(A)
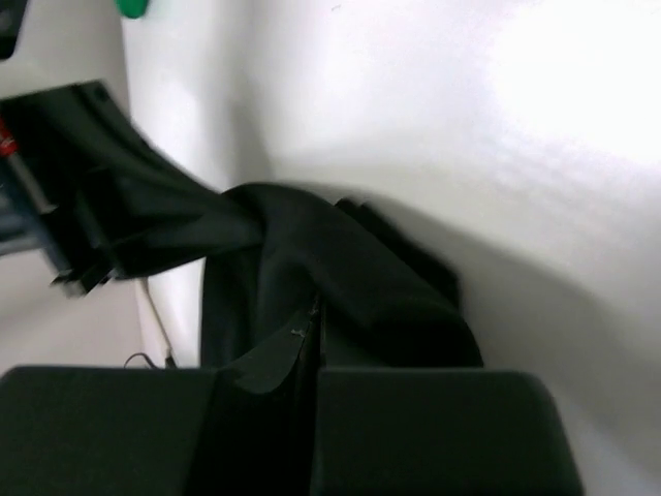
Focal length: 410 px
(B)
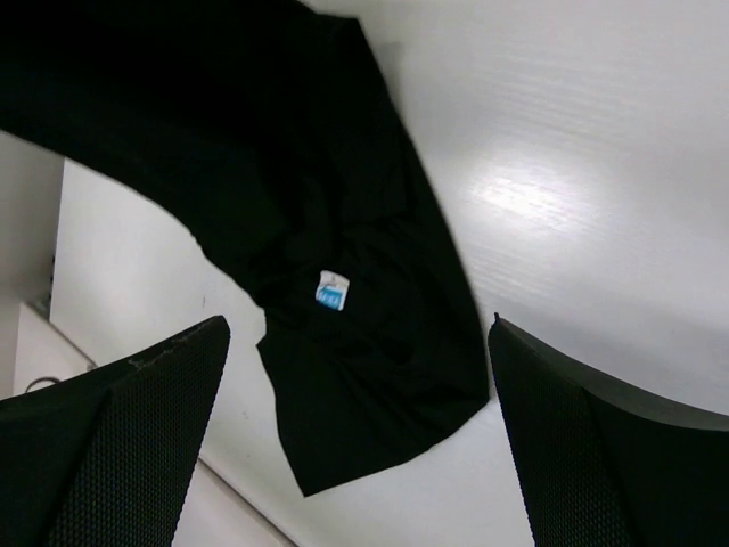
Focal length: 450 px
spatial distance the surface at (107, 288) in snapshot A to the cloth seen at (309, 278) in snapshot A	27.6 inches
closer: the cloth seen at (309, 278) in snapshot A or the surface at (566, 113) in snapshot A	The surface at (566, 113) in snapshot A
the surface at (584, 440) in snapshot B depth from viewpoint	3.2 inches
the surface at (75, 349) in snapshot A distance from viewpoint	30.1 inches
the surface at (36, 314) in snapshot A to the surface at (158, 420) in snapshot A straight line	32.1 inches
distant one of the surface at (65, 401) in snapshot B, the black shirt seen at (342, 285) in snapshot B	The black shirt seen at (342, 285) in snapshot B
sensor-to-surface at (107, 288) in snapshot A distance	28.6 inches
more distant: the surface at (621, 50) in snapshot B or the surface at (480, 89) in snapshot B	The surface at (480, 89) in snapshot B
